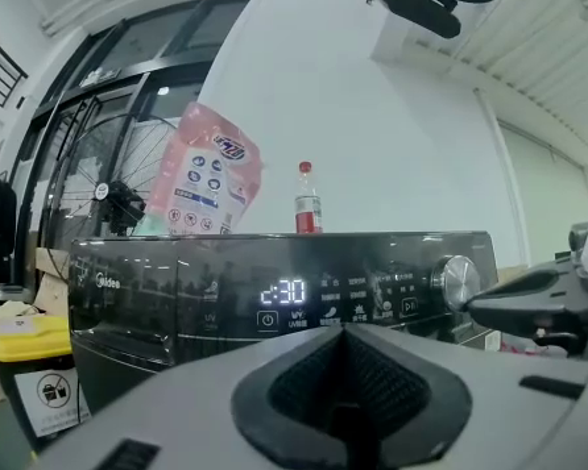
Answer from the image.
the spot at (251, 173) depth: 422 mm
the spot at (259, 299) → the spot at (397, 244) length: 143 mm
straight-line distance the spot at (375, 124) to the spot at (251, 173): 1006 mm
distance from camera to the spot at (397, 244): 183 mm
